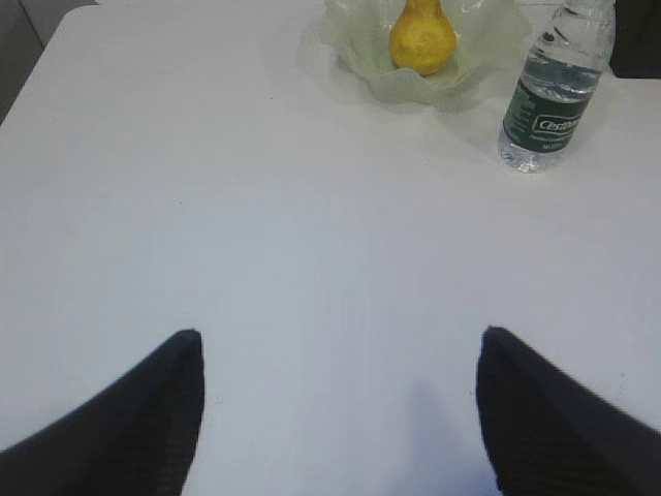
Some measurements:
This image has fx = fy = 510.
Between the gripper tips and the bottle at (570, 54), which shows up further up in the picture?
In the picture, the bottle at (570, 54) appears further up.
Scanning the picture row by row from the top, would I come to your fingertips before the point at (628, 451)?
Yes.
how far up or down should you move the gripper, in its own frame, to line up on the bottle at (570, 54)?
The gripper should go 0.059 meters up.
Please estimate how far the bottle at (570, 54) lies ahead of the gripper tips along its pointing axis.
Looks like 0.287 meters.
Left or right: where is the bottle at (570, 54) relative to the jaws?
Should be right.
